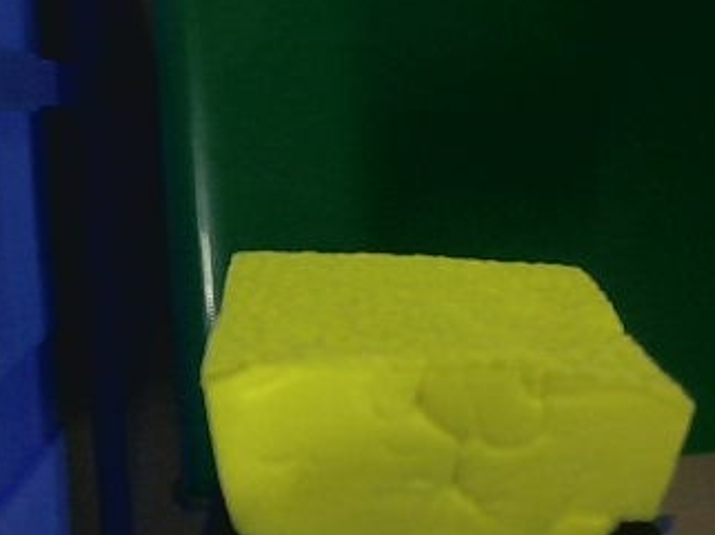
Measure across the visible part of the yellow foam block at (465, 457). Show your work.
Real size: about 6.0 cm
Endpoints: (216, 457), (676, 457)
Size in pixels = 676 - 216 = 460 px
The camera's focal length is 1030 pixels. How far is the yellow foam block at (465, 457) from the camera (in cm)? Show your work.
Distance = focal length * real size / size in pixels = 1030 * 6.0 / 460 = 13.4 cm
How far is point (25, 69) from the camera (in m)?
0.271
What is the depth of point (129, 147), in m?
0.336
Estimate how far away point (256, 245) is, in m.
0.270
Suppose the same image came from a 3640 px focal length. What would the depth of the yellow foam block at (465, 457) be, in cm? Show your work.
Distance = focal length * real size / size in pixels = 3640 * 6.0 / 460 = 47.5 cm
